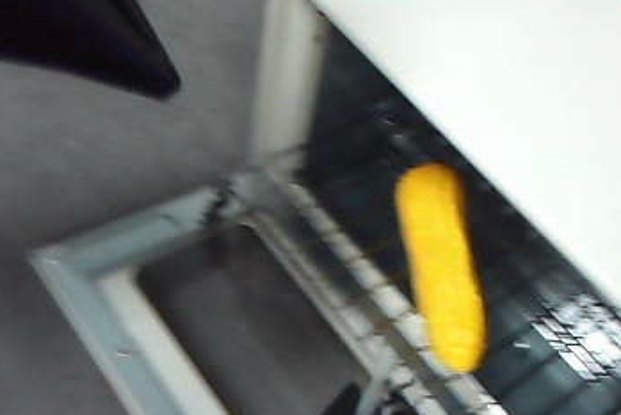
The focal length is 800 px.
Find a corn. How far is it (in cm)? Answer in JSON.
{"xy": [427, 193], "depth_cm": 46.5}
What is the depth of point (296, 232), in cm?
56.6
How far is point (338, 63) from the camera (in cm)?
48.3
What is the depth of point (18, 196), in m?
0.549
